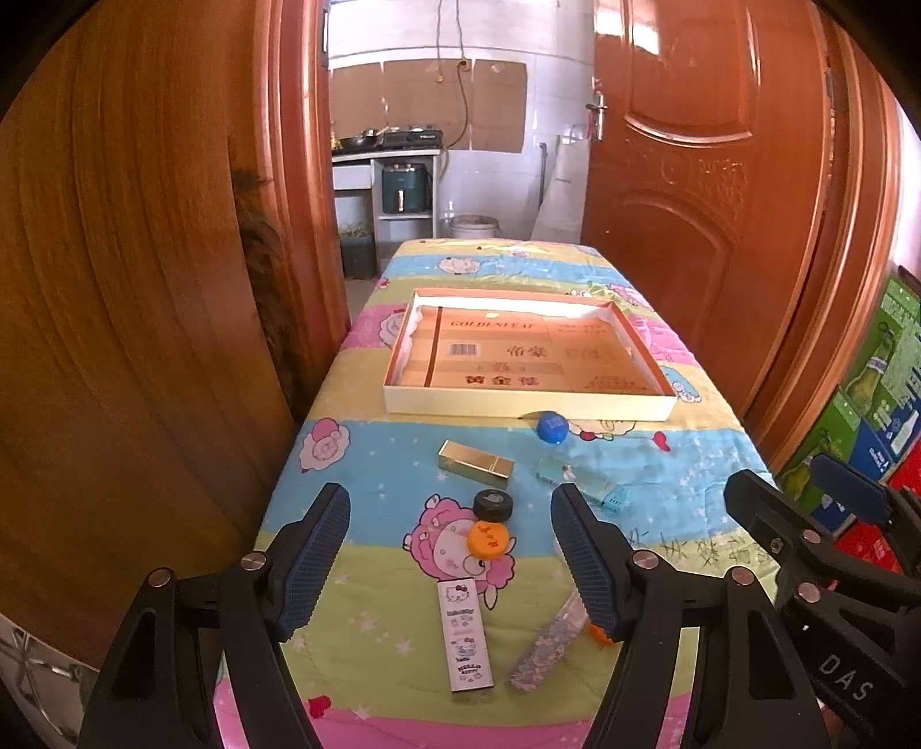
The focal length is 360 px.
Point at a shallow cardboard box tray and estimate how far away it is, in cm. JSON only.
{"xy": [530, 407], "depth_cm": 33.3}
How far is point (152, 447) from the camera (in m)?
0.15
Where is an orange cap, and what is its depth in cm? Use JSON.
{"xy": [491, 541], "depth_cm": 23.4}
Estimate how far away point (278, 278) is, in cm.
30.5
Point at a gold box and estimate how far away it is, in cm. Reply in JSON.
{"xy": [474, 463], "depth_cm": 28.0}
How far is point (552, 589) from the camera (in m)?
0.21
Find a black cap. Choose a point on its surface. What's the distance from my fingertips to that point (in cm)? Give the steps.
Where the fingertips would meet: pixel (453, 487), depth ≈ 13.1 cm
Black cap: pixel (493, 504), depth ≈ 25.0 cm
Forward = object depth - fingertip depth = 25.0 - 13.1 = 11.9 cm
Right of the fingertips ≈ 2.9 cm
Down from the fingertips ≈ 4.6 cm
Distance = √(forward² + right² + down²) = √(11.9² + 2.9² + 4.6²) = 13.1 cm
